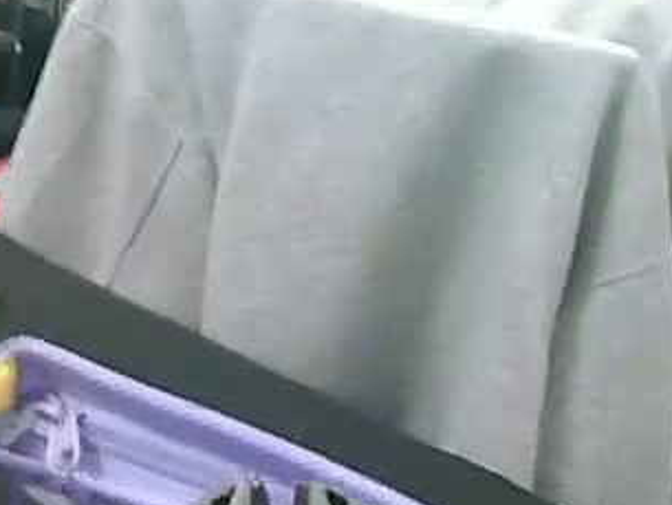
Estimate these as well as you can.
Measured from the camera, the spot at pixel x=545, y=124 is 60.7 centimetres away.
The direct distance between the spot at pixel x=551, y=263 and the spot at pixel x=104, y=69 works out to 35.2 centimetres.
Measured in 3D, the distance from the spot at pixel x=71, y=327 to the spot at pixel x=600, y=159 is 32.6 centimetres.
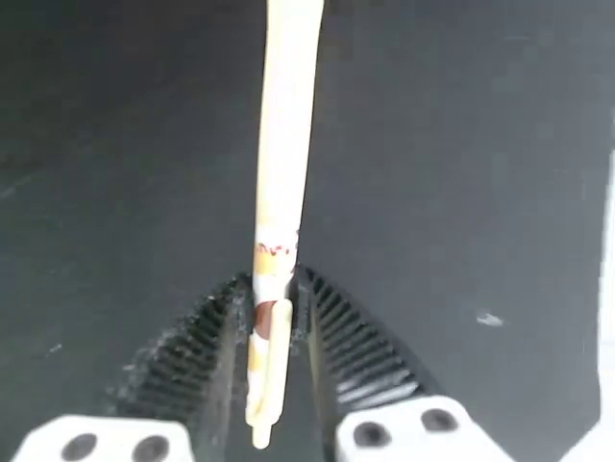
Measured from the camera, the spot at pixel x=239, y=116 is 18.6 centimetres away.
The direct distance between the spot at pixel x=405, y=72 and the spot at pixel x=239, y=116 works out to 9.6 centimetres.
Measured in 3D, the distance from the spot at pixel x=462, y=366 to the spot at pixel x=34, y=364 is 28.5 centimetres.
